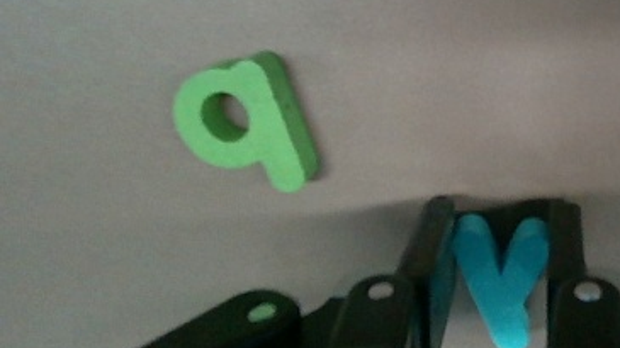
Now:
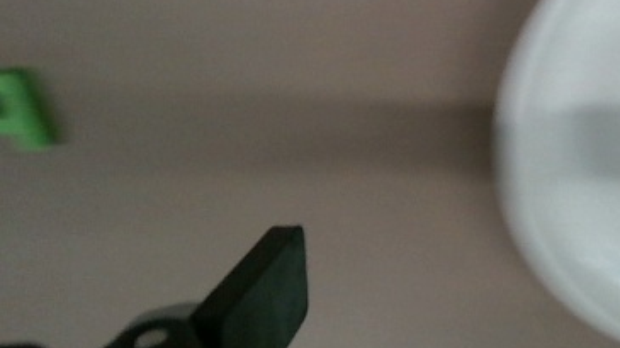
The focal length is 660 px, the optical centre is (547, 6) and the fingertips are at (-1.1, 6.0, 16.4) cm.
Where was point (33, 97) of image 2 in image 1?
[284, 96]
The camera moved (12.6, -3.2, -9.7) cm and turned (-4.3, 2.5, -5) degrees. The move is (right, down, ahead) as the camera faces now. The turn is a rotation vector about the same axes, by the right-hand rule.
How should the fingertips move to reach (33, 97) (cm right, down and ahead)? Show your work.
Same point in image 1: (284, 96)
Lens distortion: small
Corrected for the turn = (284, 96) rotated by (4.3, -2.5, 5) degrees = (247, 22)
Shift in x = 247 - 33 = 214 px
Pixels from centre = 247 - 547 = -300 px
Depth = (focal length * move right - pixels from centre * move ahead) / shift = (660 * 12.6 - (-300) * (-9.7)) / 214 = (8316 - 2910) / 214 = 5406 / 214 = 25.3 cm
Right of the camera ≈ -20.0 cm
Down from the camera ≈ 3.5 cm
Offset = (right, down, depth) - fingertips = (-20.0, 3.5, 25.3) - (-1.1, 6.0, 16.4) = (-18.9, -2.5, 8.9) cm
Is that point where the fingertips would close? no
